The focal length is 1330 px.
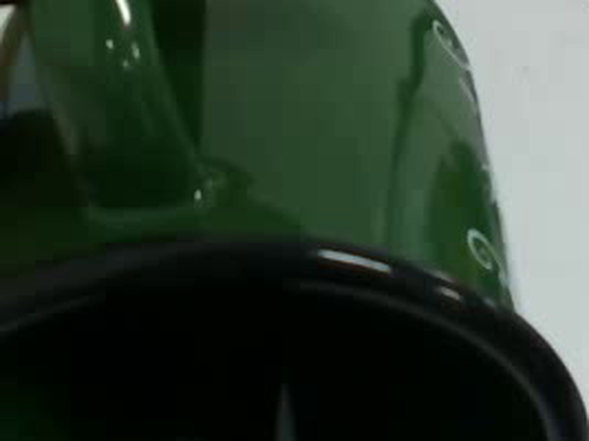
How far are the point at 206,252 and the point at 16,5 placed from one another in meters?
0.038

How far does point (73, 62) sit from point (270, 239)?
0.086ft

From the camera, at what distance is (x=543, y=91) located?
1.889 ft

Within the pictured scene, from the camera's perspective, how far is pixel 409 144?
15.8cm

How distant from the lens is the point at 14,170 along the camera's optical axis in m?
0.154

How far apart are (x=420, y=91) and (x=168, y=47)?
0.115ft

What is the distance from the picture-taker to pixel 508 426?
0.175m

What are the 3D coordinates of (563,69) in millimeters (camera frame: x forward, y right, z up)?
(588, 120, 67)

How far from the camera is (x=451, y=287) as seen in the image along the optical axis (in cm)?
14.2

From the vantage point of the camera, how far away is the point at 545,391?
154mm

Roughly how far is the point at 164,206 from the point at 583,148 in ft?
1.460

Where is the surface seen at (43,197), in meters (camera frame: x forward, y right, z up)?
(0.147, -0.027, 0.003)

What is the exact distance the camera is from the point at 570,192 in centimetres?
54.4

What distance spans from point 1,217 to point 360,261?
0.138 ft

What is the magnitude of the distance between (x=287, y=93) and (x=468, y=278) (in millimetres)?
30

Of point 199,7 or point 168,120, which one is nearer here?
point 168,120

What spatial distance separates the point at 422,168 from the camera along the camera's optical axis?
157 mm

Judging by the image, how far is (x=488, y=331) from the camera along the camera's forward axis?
14.5 centimetres

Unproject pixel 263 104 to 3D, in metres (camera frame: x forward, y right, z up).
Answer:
(0.151, -0.003, 0.013)
